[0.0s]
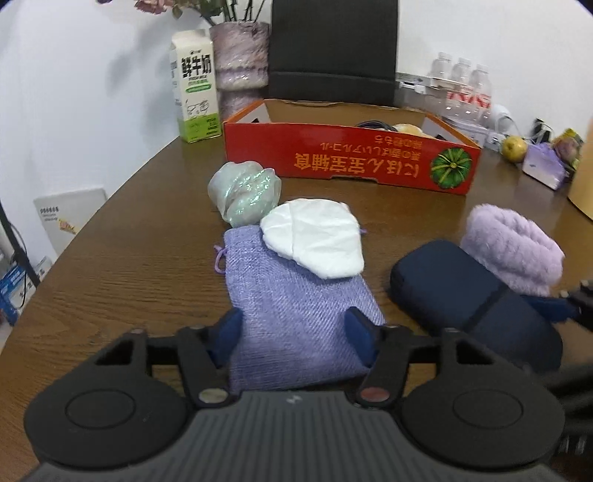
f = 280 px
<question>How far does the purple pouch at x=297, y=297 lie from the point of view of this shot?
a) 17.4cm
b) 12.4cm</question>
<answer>a</answer>
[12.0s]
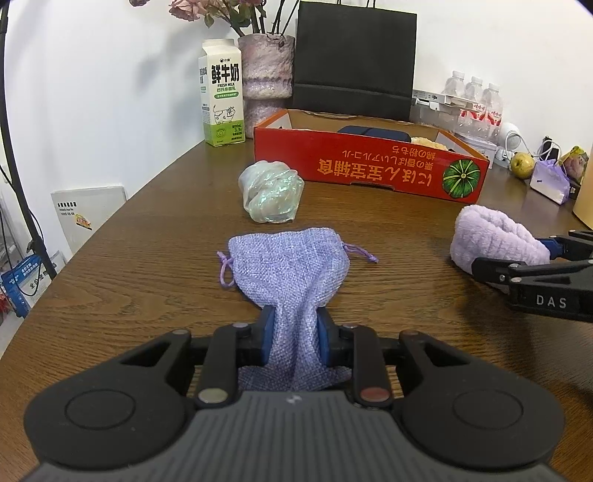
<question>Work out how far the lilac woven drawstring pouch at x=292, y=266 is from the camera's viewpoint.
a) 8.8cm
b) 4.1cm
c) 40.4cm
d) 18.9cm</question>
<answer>d</answer>
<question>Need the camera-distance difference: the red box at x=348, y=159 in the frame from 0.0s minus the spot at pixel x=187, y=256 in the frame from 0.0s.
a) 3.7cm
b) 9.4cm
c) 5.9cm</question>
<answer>b</answer>
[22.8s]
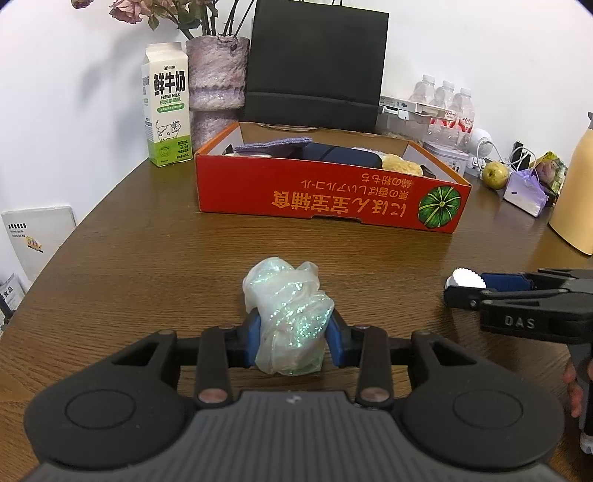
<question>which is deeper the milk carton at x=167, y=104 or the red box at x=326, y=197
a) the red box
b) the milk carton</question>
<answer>b</answer>
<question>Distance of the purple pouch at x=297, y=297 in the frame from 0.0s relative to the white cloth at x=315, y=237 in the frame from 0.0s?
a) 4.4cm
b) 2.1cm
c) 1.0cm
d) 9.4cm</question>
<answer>a</answer>
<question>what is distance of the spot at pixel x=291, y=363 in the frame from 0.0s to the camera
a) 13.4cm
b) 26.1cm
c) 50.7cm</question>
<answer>a</answer>
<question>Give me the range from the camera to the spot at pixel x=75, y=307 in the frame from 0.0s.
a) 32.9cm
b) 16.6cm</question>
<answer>b</answer>
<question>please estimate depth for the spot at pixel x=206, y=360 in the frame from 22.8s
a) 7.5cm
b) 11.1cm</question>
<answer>a</answer>
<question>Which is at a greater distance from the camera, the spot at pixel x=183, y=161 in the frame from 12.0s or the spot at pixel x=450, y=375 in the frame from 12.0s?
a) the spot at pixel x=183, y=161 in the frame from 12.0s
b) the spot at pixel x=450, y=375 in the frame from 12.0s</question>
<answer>a</answer>
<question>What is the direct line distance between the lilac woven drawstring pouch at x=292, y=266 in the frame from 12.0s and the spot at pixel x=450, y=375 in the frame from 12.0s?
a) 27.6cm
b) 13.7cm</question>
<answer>b</answer>
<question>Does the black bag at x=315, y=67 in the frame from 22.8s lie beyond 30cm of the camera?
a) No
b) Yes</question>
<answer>b</answer>
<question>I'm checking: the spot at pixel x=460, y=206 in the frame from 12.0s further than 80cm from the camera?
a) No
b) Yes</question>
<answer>a</answer>
